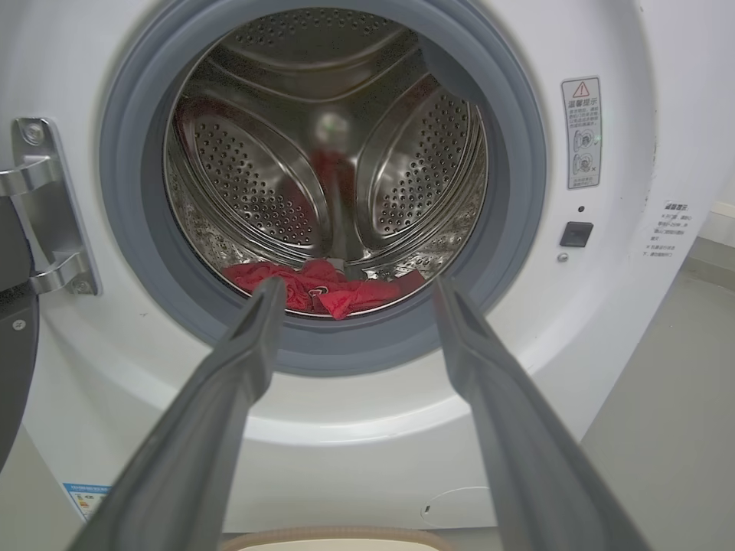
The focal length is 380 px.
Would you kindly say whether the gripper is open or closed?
The gripper is open, with a wide gap between its two fingers.
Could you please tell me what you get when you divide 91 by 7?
13
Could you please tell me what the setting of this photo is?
In front of an open front-loading washing machine
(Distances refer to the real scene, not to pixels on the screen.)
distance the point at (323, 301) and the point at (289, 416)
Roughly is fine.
5in
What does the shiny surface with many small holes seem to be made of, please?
It seems to be made of metal, probably stainless steel.
